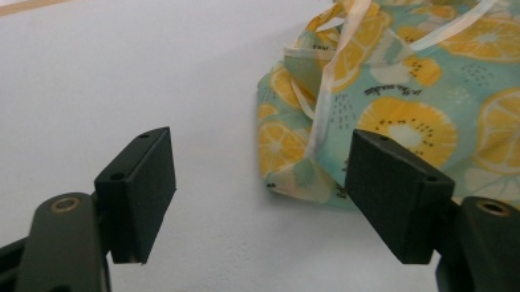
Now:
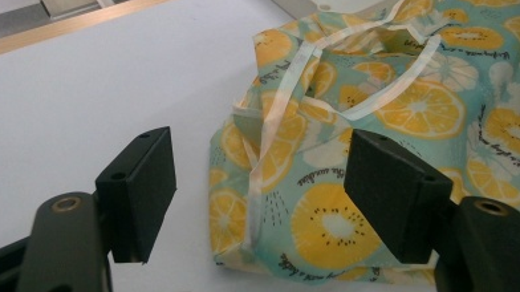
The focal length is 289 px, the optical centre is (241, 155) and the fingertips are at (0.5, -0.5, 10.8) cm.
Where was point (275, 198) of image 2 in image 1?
[343, 100]
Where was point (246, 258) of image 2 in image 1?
[298, 180]
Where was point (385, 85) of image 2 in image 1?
[448, 21]
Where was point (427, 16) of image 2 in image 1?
out of view
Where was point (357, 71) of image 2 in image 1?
[416, 14]
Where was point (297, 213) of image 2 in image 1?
[364, 120]
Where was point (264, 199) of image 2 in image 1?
[333, 100]
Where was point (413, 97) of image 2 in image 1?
[480, 31]
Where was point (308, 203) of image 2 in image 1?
[374, 113]
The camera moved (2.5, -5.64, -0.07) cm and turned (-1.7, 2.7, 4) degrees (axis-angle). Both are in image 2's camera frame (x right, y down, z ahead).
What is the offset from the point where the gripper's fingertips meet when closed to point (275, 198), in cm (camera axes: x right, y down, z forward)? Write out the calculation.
Match in image 1: (343, 100)
Lens distortion: small
Corrected for the turn = (343, 100) rotated by (1.7, -2.7, -4) degrees = (324, 85)
Shift in y = 85 − 198 = -113 px
Pixels from centre = 85 − 155 = -70 px
Depth = (focal length × move down − pixels from centre × move ahead) ÷ shift = (289 × (-5.64) − (-70) × (-0.07)) ÷ (-113) = (-1629.96 − 4.9) ÷ (-113) = -1634.86 ÷ (-113) = 14.5 cm
Right of the camera = (x − centre x) × depth ÷ focal length = (275 − 241) × 14.5 ÷ 289 = 1.7 cm
Down from the camera = (y − centre y) × depth ÷ focal length = (198 − 155) × 14.5 ÷ 289 = 2.2 cm
Offset = (right, down, depth) − fingertips = (1.7, 2.2, 14.5) − (0.5, -0.5, 10.8) = (1.2, 2.7, 3.7) cm
Between the fingers? no
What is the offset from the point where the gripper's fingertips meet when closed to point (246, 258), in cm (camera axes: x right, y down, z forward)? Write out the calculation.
Match in image 1: (298, 180)
Lens distortion: small
Corrected for the turn = (298, 180) rotated by (1.7, -2.7, -4) degrees = (285, 168)
Shift in y = 168 − 258 = -90 px
Pixels from centre = 168 − 155 = 13 px
Depth = (focal length × move down − pixels from centre × move ahead) ÷ shift = (289 × (-5.64) − 13 × (-0.07)) ÷ (-90) = (-1629.96 − (-0.91)) ÷ (-90) = -1629.05 ÷ (-90) = 18.1 cm
Right of the camera = (x − centre x) × depth ÷ focal length = (246 − 241) × 18.1 ÷ 289 = 0.3 cm
Down from the camera = (y − centre y) × depth ÷ focal length = (258 − 155) × 18.1 ÷ 289 = 6.5 cm
Offset = (right, down, depth) − fingertips = (0.3, 6.5, 18.1) − (0.5, -0.5, 10.8) = (-0.2, 7.0, 7.3) cm
Between the fingers? no
